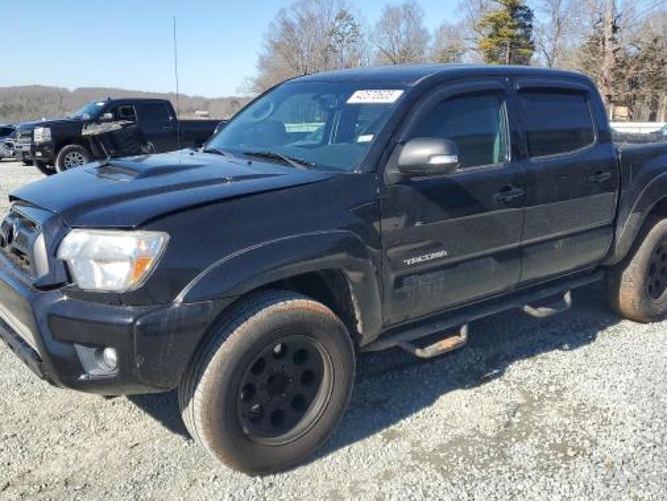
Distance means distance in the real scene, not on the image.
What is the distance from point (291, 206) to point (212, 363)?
0.77 metres

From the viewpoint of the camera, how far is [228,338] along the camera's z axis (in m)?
2.56

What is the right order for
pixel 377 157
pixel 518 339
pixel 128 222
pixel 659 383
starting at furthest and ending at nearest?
pixel 518 339 > pixel 659 383 > pixel 377 157 > pixel 128 222

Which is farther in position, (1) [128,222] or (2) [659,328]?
(2) [659,328]

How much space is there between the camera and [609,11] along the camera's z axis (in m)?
35.4

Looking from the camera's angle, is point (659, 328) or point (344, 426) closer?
point (344, 426)

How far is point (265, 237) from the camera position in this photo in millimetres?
2609

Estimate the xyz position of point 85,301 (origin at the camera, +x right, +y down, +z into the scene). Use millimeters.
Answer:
(-1003, 206, 2462)

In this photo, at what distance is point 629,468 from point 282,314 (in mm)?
1817

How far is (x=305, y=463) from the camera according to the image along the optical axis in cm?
291

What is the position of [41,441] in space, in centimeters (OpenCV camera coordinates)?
(-148, 97, 309)

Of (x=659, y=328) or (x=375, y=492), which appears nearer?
(x=375, y=492)

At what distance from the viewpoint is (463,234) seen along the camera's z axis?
3.30m

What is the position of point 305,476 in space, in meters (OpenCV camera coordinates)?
(-0.13, 1.07, 2.82)

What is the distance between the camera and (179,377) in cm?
254

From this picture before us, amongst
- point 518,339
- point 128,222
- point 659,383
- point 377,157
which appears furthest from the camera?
point 518,339

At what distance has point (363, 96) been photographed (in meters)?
3.40

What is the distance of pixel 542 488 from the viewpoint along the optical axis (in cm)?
268

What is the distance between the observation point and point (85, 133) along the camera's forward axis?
571 inches

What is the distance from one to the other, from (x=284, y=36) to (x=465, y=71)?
50.8 m

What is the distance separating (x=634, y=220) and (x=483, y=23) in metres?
48.0

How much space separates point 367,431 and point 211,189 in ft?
4.98

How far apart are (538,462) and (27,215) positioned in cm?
269
